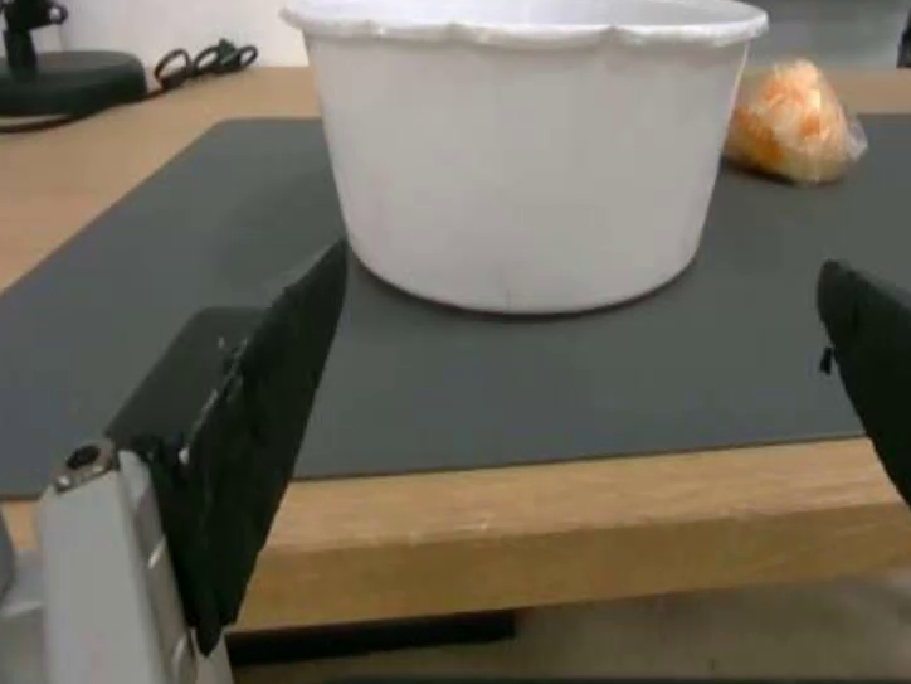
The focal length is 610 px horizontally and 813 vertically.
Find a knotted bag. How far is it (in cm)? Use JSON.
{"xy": [795, 122], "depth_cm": 40.6}
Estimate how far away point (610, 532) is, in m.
0.180
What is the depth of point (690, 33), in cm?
23.1
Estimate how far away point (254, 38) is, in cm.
75.4
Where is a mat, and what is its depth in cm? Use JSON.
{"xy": [118, 277], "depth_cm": 29.6}
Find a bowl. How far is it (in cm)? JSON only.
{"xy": [521, 139], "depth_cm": 23.4}
